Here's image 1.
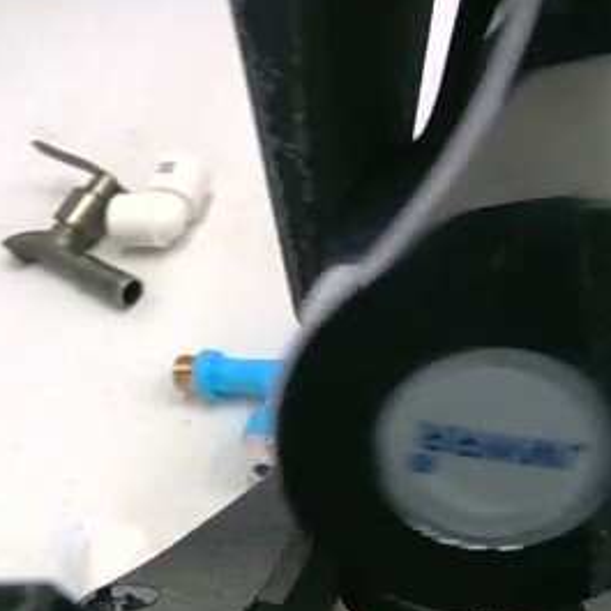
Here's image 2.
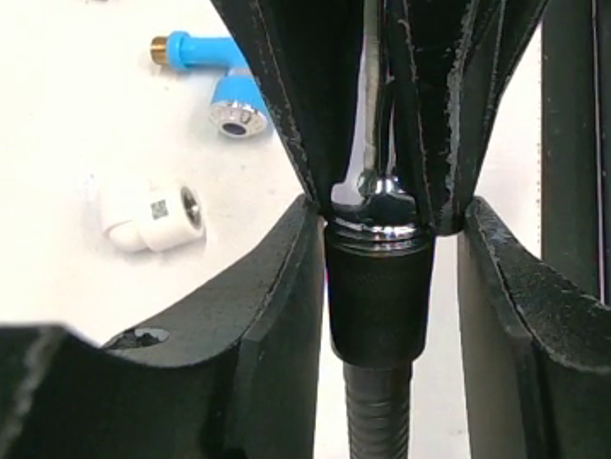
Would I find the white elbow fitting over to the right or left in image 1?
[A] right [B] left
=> B
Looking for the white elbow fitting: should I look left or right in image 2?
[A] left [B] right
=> A
